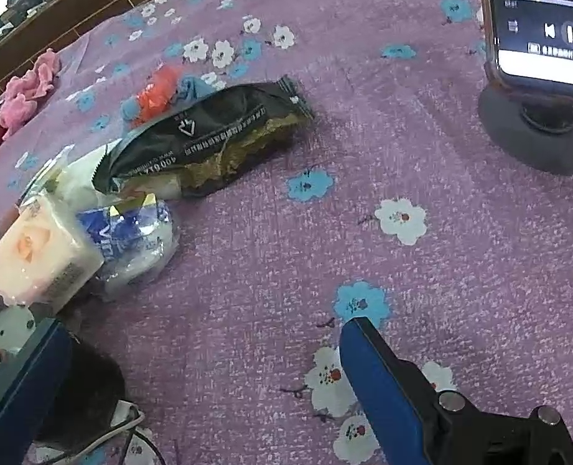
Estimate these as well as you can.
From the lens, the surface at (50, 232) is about 6.3in away.
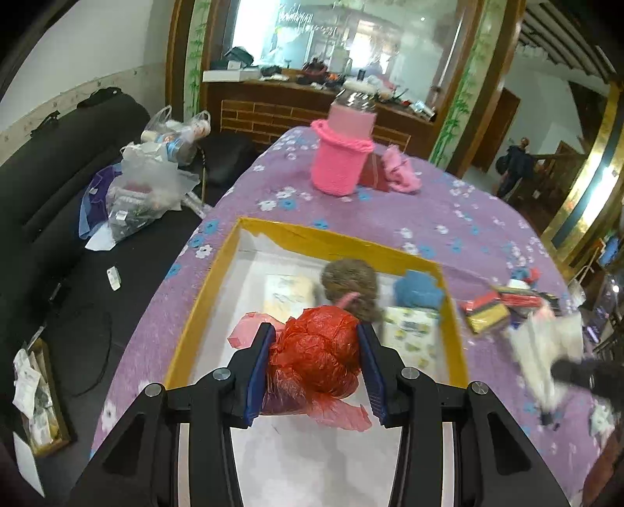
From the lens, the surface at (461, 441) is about 2.0in away.
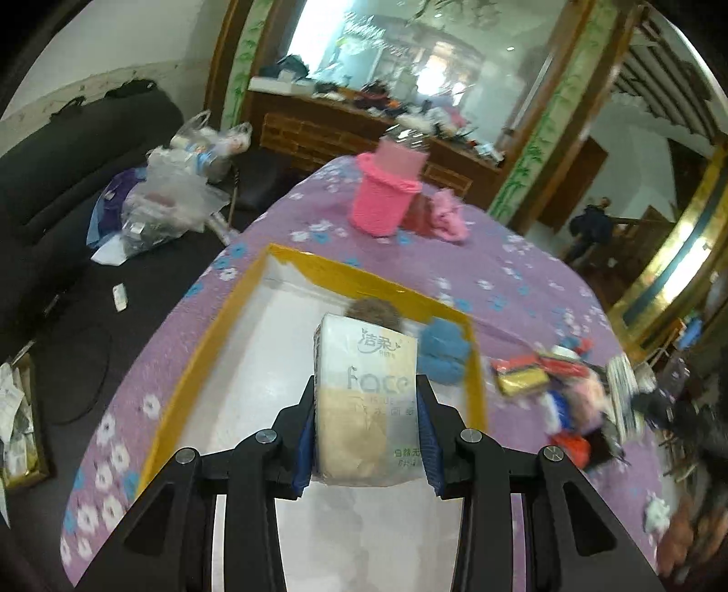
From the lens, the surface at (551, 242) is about 127.7in away.
